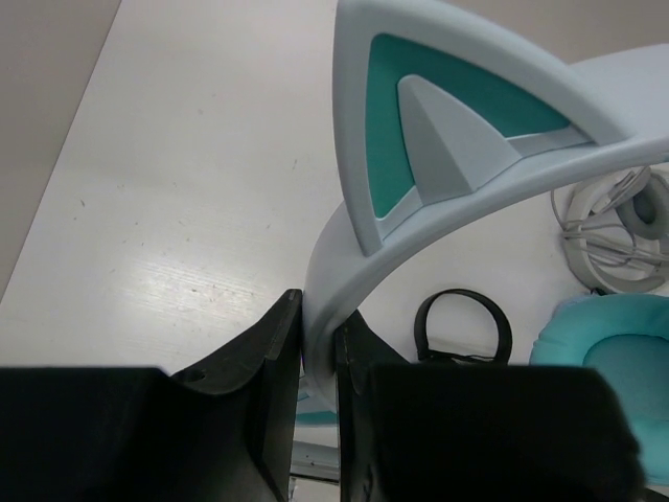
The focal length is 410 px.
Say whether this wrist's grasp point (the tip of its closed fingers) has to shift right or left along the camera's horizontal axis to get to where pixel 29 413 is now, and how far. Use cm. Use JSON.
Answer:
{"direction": "left", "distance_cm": 1.8}

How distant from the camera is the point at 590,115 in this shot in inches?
3.12

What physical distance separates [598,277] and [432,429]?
71.7 centimetres

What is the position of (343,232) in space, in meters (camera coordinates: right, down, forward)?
(0.002, -0.006, 0.114)

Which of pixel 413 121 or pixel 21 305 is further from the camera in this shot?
pixel 21 305

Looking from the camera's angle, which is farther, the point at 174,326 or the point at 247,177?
the point at 247,177

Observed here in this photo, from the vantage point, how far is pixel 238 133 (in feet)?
1.943

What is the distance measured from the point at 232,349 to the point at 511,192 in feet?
0.229

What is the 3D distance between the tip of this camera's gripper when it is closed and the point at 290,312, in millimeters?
29

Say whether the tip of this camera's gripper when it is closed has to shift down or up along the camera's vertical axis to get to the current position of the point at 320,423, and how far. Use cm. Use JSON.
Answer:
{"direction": "down", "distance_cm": 5.3}

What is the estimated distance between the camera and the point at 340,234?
0.115 metres

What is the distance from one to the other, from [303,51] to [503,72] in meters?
0.638

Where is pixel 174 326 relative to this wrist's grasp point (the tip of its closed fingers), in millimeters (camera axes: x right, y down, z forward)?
(-199, 75, 373)

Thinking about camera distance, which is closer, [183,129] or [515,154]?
[515,154]

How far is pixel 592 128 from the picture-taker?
0.080 meters

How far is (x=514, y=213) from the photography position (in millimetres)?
668

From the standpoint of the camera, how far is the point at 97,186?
535 mm

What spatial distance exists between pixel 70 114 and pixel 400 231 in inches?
23.45

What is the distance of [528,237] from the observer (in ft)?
2.178

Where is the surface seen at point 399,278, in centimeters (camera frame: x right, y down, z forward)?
(9.5, 3.5, 60.2)

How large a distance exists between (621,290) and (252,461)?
0.731 metres

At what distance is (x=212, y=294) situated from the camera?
0.541 meters

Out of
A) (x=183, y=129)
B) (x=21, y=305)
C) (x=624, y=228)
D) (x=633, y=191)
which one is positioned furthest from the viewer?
(x=624, y=228)

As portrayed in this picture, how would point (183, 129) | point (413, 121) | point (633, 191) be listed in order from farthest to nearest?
1. point (633, 191)
2. point (183, 129)
3. point (413, 121)

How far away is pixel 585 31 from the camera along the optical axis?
652 millimetres

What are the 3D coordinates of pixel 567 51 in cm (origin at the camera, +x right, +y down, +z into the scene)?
(39.9, -34.8, 69.6)

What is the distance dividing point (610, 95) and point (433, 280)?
0.544 meters
